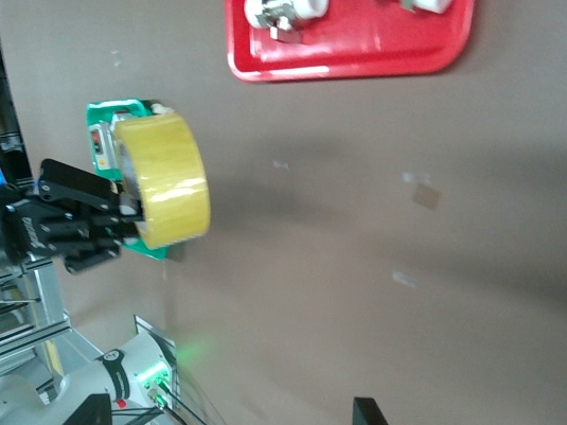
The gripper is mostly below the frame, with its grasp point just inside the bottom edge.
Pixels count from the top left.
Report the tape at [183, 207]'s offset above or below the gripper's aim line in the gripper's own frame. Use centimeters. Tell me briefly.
7.9cm up in the wrist view.
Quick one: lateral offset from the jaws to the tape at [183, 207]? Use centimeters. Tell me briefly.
Should be 6.4cm to the left.
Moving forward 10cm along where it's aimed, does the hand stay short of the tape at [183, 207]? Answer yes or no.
yes
